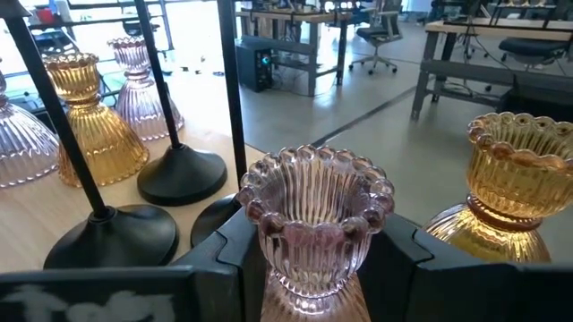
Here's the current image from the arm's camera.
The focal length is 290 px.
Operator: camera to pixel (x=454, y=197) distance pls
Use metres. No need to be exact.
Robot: 1.8 meters
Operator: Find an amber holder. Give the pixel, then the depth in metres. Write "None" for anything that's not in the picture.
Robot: (x=514, y=197), 0.1 meters
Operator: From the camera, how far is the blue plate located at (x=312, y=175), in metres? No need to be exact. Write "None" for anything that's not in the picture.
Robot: None
